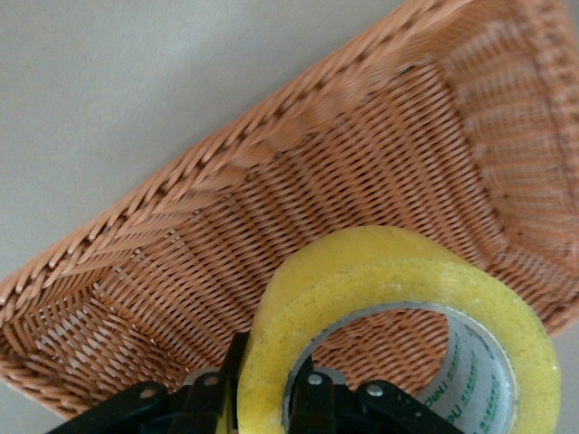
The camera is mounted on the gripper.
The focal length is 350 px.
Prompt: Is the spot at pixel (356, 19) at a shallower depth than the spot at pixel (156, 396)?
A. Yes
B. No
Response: B.

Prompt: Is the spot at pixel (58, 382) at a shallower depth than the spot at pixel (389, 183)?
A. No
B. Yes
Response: B.

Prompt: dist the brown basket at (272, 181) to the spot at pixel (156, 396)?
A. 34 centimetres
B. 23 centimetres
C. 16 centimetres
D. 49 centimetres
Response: C.

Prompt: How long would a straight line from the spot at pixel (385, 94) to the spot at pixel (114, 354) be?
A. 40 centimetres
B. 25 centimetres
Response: B.

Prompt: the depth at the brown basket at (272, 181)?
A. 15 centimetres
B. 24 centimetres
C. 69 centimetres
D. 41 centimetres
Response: B.

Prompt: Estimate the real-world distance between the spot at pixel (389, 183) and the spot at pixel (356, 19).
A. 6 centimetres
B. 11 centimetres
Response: B.

